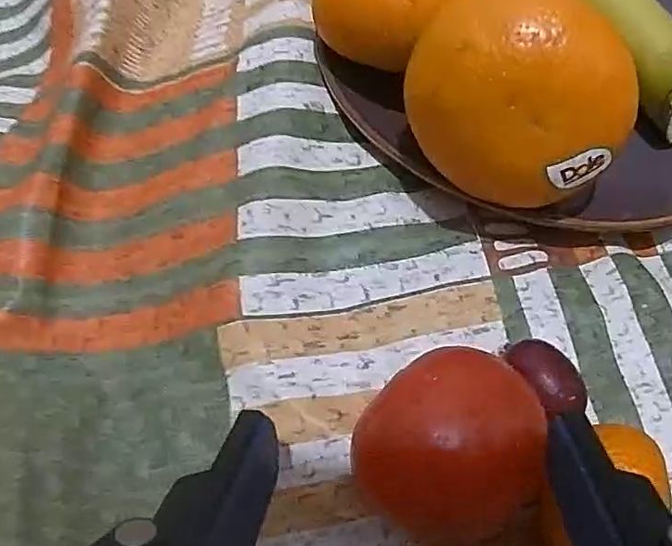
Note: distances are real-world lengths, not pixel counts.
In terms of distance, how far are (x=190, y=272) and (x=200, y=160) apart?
0.043 meters

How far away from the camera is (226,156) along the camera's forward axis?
0.191m

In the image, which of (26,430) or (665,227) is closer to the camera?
(26,430)

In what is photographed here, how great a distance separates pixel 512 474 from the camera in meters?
0.110

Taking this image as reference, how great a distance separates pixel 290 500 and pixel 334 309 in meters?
0.056

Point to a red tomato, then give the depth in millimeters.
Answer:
(448,441), 112 millimeters

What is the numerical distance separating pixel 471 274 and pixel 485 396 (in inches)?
2.27

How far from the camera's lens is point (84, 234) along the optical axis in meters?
0.186

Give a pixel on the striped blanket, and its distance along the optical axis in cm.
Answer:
(59, 199), 18.3 cm

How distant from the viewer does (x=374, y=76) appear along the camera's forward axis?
7.74 inches

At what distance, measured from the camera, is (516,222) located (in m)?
0.177

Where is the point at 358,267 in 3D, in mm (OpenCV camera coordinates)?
(7, -2, 171)

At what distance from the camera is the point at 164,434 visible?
0.153m

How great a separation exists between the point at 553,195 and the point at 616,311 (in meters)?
0.044

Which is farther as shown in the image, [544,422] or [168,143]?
[168,143]

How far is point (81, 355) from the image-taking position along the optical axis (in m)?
0.166

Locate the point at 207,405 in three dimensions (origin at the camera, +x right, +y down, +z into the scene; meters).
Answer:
(-0.037, 0.037, 0.155)

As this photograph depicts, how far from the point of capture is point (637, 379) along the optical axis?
0.486ft

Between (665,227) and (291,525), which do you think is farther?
(665,227)
